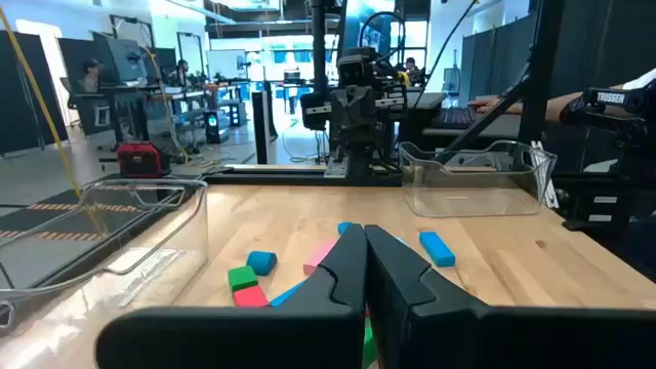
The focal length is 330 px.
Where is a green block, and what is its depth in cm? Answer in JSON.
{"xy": [242, 280], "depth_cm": 38.3}
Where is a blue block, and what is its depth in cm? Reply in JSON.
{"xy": [443, 256], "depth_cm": 44.0}
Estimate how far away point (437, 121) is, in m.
1.14
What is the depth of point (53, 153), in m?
4.30
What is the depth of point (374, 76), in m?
0.62
